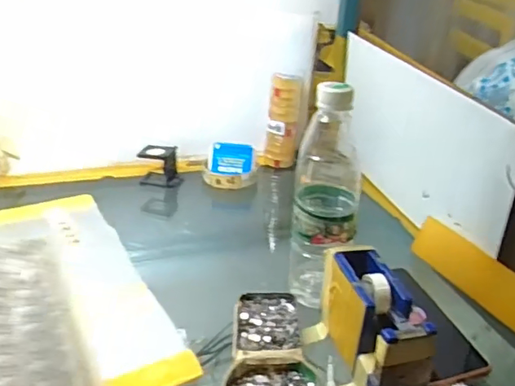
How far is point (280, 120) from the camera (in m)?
0.808
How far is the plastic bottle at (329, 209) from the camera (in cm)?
51.8
